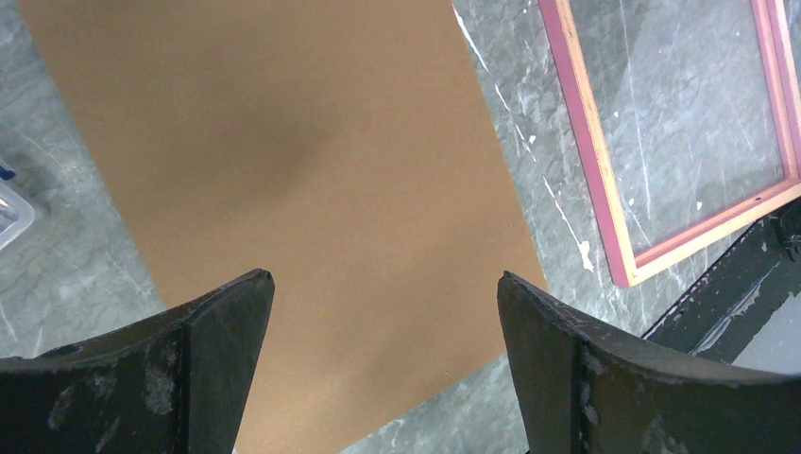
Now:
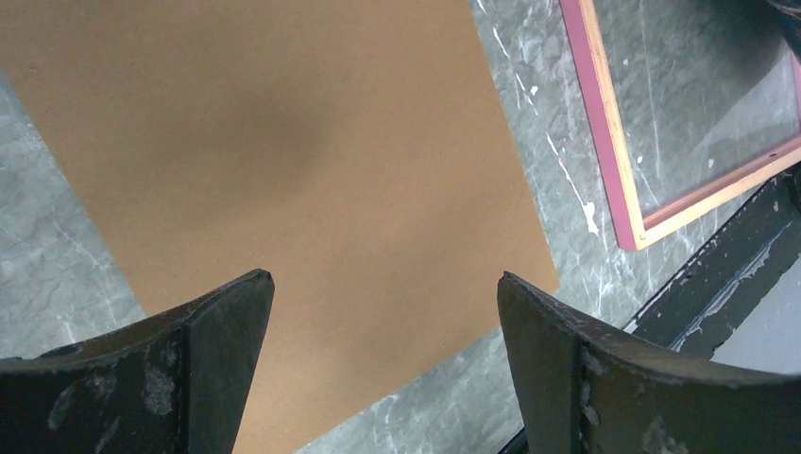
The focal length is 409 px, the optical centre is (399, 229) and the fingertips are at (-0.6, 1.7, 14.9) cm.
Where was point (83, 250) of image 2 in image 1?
[129, 277]
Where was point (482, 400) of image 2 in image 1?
[483, 427]
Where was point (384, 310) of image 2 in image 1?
[393, 338]
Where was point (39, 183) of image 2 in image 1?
[96, 218]
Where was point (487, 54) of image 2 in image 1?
[490, 107]
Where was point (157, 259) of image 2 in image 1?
[192, 287]
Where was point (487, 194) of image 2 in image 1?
[489, 232]
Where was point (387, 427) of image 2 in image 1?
[393, 451]
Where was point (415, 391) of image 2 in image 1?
[420, 416]
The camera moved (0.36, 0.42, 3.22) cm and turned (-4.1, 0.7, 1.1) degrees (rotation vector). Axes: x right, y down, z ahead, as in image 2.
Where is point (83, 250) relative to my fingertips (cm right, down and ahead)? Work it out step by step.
In image 1: (129, 277)
Lens distortion: small
Without the rotation = (129, 277) rotated by (4.1, -0.7, -1.1) degrees = (124, 253)
Shift in x = 124 - 83 = 41 px
Pixels from centre = 124 - 399 = -275 px
Depth = (focal length · move right - pixels from centre · move ahead) / shift = (409 · 0.36 - (-275) · 3.22) / 41 = (147.24 - (-885.5)) / 41 = 1032.74 / 41 = 25.2 cm
Right of the camera ≈ -19.8 cm
Down from the camera ≈ 1.3 cm
Offset = (right, down, depth) - fingertips = (-19.8, 1.3, 25.2) - (-0.6, 1.7, 14.9) = (-19.2, -0.4, 10.3) cm
Between the fingers? no
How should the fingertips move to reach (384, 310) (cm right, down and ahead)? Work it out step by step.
In image 1: (393, 338)
Lens distortion: small
Without the rotation = (393, 338) rotated by (4.1, -0.7, -1.1) degrees = (390, 307)
Shift in x = 390 - 384 = 6 px, too small to triangulate
Depth by eye ≈ 32.0 cm
Right of the camera = (x - centre x) · depth / focal length = (384 - 399) · 32.0 / 409 = -1.2 cm
Down from the camera = (y - centre y) · depth / focal length = (310 - 229) · 32.0 / 409 = 6.3 cm
Offset = (right, down, depth) - fingertips = (-1.2, 6.3, 32.0) - (-0.6, 1.7, 14.9) = (-0.6, 4.6, 17.1) cm
Between the fingers? no
